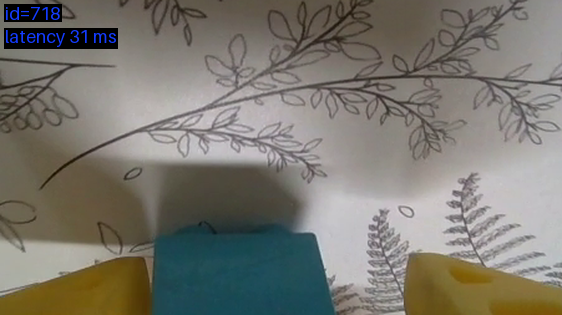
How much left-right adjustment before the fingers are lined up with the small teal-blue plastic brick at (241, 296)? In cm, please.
0.6 centimetres to the left.
